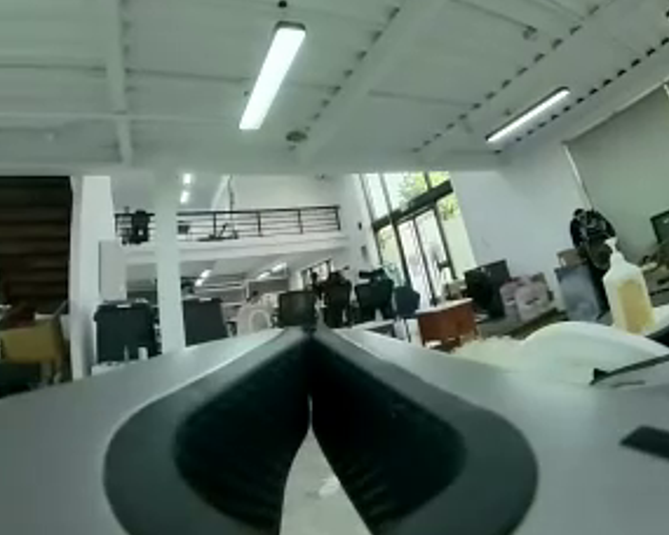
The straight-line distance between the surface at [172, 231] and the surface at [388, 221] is 417 centimetres.
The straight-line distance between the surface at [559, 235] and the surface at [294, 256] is 450 centimetres.
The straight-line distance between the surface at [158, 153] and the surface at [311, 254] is 370 centimetres.
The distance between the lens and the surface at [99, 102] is 244 centimetres.
